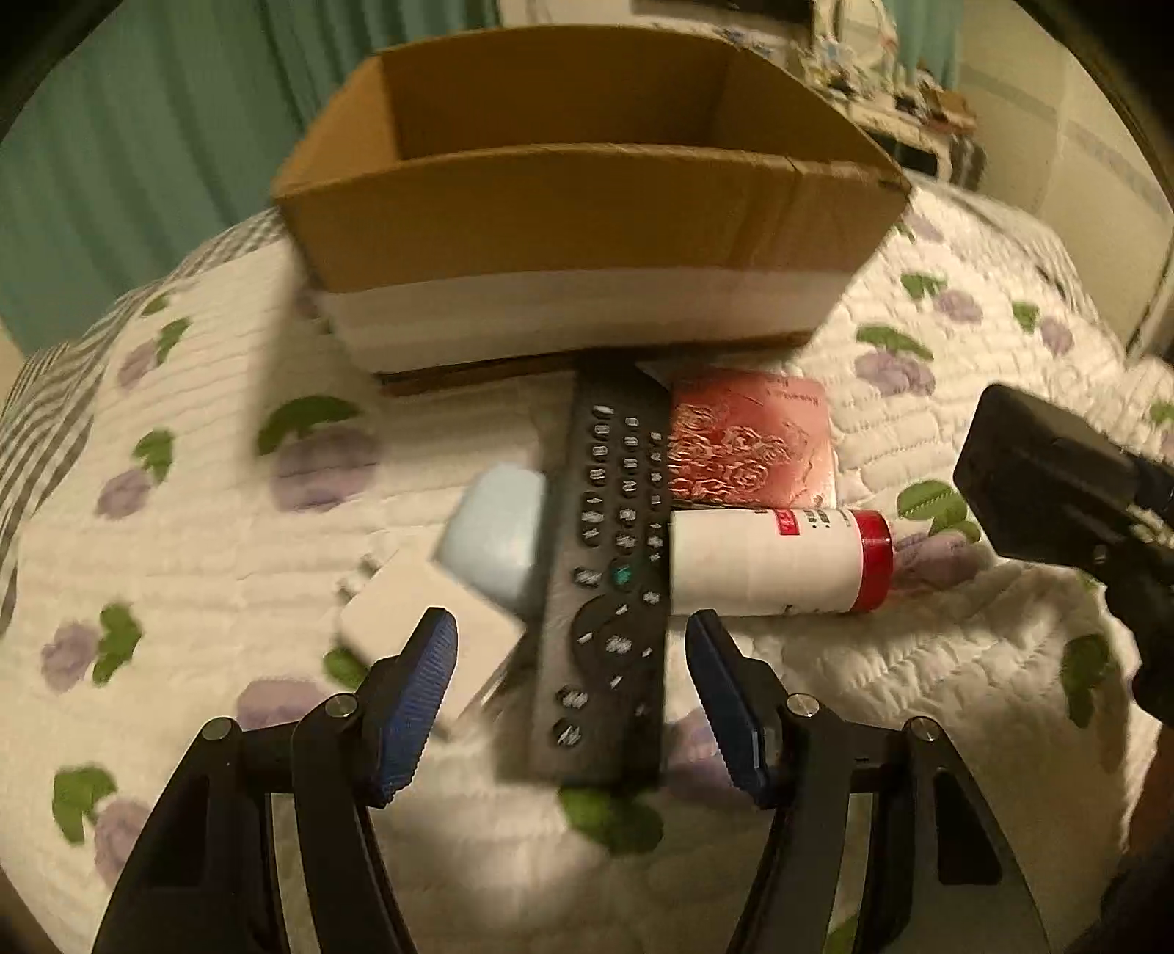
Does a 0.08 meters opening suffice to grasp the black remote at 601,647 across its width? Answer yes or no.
yes
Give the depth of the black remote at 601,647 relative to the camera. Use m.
0.118 meters
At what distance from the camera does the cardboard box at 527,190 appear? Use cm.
9.5 centimeters
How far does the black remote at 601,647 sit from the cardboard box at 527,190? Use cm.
12.3 centimeters
